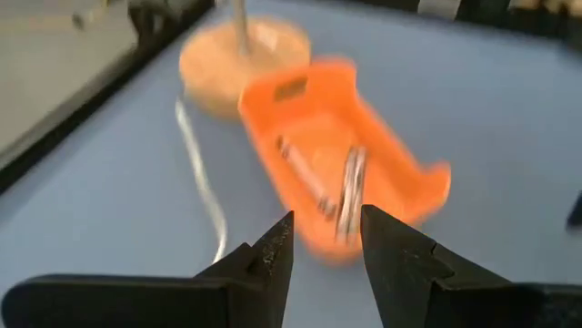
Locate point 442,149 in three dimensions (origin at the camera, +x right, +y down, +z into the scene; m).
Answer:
(0.136, -0.016, 0.269)

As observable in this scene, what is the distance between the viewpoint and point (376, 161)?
0.254m

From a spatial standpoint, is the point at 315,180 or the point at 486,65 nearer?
the point at 315,180

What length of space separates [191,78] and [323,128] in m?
0.138

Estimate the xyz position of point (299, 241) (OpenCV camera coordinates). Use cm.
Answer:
(0.4, 5.6, 22.2)

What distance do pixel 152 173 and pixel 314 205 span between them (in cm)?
14.6

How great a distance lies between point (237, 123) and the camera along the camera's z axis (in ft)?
0.962

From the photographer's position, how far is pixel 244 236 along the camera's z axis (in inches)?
8.85

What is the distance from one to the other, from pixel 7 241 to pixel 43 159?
0.260ft

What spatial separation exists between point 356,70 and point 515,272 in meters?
0.242

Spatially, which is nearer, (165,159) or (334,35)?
(165,159)

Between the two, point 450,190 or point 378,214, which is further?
point 450,190

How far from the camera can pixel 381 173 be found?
0.251 meters

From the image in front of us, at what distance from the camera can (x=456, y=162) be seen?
0.261m

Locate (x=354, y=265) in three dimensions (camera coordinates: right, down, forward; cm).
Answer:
(4.3, 7.1, 21.1)

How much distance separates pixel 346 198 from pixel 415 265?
169mm

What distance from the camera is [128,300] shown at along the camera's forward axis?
0.117ft

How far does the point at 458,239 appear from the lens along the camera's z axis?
22.1cm

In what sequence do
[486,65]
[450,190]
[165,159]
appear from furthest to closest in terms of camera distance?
1. [486,65]
2. [165,159]
3. [450,190]

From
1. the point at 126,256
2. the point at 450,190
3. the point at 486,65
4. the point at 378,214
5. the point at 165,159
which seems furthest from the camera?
the point at 486,65

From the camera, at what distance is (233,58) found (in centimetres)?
30.4

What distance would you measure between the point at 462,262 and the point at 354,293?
0.151m

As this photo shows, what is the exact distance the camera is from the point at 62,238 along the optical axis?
0.739ft
